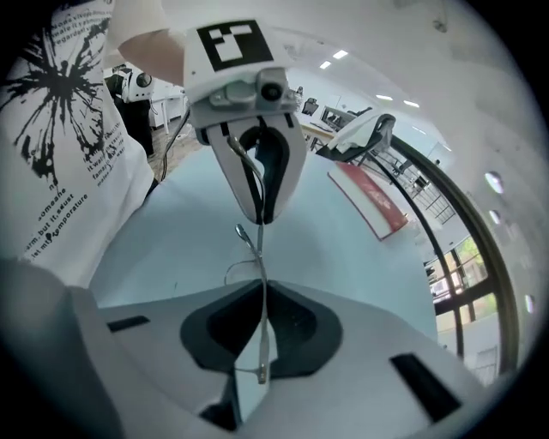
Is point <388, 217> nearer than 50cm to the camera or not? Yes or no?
Yes
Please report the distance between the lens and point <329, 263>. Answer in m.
0.209m
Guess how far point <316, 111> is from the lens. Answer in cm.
291.1cm
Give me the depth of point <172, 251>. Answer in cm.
15.9cm
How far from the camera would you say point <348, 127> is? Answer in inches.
26.5in
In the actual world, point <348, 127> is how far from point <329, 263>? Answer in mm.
928mm
